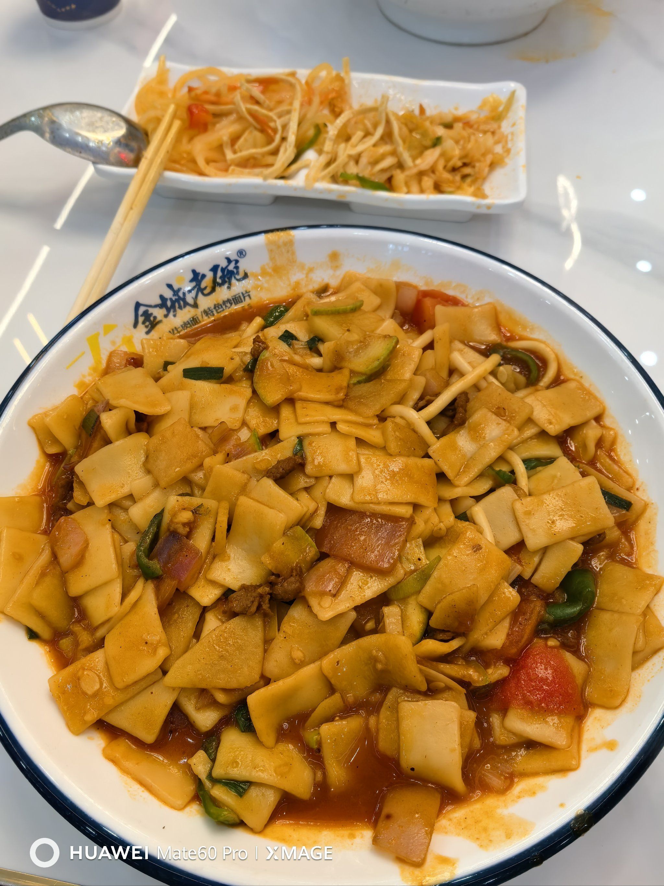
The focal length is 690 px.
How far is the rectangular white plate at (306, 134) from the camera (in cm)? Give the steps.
Edge pixels: (135, 115), (525, 156)
Real size ≈ 21.0 cm
Apparent size = √((525 - 135)² + (156 - 115)²) = 392 px
Distance from the camera = focal length · real size / apparent size = 690 · 21.0 / 392 = 37.0 cm
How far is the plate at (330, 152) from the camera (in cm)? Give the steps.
Edge pixels: (134, 114), (525, 152)
Real size ≈ 21.1 cm
Apparent size = √((525 - 134)² + (152 - 114)²) = 393 px
Distance from the camera = focal length · real size / apparent size = 690 · 21.1 / 393 = 37.0 cm
